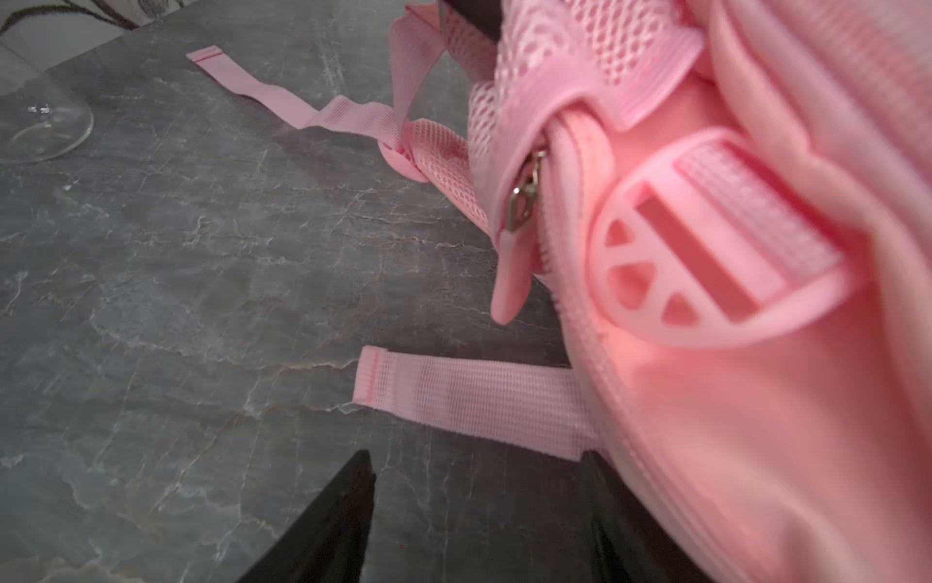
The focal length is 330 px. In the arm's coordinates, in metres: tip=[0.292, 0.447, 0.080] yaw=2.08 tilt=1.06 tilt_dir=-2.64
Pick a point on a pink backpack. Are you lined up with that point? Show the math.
Pink backpack: at (694, 162)
Where the gripper would land, going straight down: (468, 491)
Gap right in the picture: about 0.048 m
Gap up in the picture: about 0.052 m
Picture right, in the arm's axes = (cos(yaw), sin(yaw)) = (cos(2.08), sin(2.08)) = (-0.487, 0.873)
Picture up, in the arm's axes = (-sin(yaw), cos(yaw)) = (-0.873, -0.487)
Move = gap right * picture right + gap up * picture up = 0.048 * (-0.487, 0.873) + 0.052 * (-0.873, -0.487) = (-0.069, 0.017) m
Goal = tip + move = (0.292, 0.447) + (-0.069, 0.017) = (0.223, 0.464) m
Length of the move = sqrt((-0.069)^2 + 0.017^2) = 0.071 m
Lined up (within 0.02 m)? 0.071 >= 0.02, so no
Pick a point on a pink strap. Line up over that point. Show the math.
Pink strap: at (419, 385)
Where the gripper would land, going straight down: (468, 491)
Gap right in the picture: about -0.027 m
Gap up in the picture: about 0.042 m
Picture right, in the arm's axes = (cos(yaw), sin(yaw)) = (cos(2.08), sin(2.08)) = (-0.487, 0.873)
Picture up, in the arm's axes = (-sin(yaw), cos(yaw)) = (-0.873, -0.487)
Move = gap right * picture right + gap up * picture up = -0.027 * (-0.487, 0.873) + 0.042 * (-0.873, -0.487) = (-0.024, -0.044) m
Goal = tip + move = (0.292, 0.447) + (-0.024, -0.044) = (0.268, 0.403) m
Length of the move = sqrt((-0.024)^2 + (-0.044)^2) = 0.050 m
Lined up before moving (within 0.02 m)? 0.050 >= 0.02, so no
